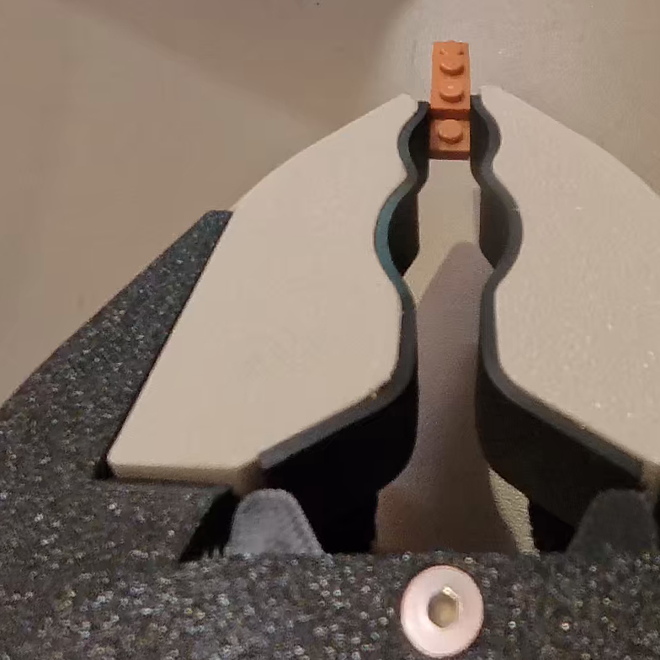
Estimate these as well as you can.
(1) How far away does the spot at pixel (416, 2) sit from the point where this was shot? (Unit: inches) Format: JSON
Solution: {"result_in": 8.0}
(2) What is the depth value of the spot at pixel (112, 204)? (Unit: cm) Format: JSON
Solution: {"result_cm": 21.9}
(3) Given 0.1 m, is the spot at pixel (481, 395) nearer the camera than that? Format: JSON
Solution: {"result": true}
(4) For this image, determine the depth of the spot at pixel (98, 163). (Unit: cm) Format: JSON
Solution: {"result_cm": 22.6}
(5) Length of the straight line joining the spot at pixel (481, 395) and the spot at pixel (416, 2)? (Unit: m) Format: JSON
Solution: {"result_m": 0.172}
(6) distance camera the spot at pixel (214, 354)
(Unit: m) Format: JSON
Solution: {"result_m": 0.081}
